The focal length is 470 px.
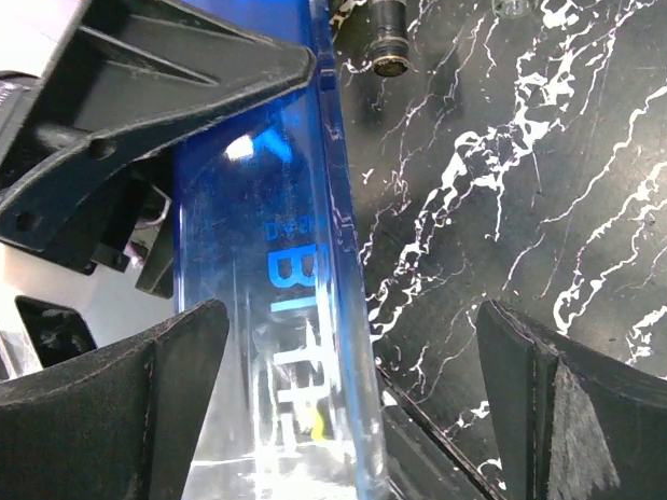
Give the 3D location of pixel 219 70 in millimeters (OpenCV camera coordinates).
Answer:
(-41, -64, 172)

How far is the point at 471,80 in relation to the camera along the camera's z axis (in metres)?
0.371

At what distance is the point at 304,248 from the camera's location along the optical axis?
0.169 meters

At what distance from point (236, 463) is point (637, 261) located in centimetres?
28.5

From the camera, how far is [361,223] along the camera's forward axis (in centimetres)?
43.6

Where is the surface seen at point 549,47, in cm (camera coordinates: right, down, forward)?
(16.1, -15.1, 33.4)

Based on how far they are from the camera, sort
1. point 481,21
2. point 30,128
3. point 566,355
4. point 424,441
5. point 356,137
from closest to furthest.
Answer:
point 566,355 → point 30,128 → point 481,21 → point 424,441 → point 356,137

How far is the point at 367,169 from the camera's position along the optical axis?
1.415 ft

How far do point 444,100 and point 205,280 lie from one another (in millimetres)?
287

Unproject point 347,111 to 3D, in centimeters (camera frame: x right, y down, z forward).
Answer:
(1.4, -13.1, 44.5)

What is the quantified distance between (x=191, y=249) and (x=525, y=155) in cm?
26.9

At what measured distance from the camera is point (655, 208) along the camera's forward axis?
0.961ft

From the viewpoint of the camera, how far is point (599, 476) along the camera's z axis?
0.070 m

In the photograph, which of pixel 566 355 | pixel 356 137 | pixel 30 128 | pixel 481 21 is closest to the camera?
pixel 566 355

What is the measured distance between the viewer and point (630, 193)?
0.991ft

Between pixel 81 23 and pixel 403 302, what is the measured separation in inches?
12.15

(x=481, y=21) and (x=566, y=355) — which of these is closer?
(x=566, y=355)

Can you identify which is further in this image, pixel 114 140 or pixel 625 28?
pixel 625 28

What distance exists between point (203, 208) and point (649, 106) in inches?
11.70

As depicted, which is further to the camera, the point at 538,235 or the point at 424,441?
the point at 424,441

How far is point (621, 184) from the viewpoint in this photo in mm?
306

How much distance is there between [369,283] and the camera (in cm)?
43.0

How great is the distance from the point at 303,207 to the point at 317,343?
0.160ft
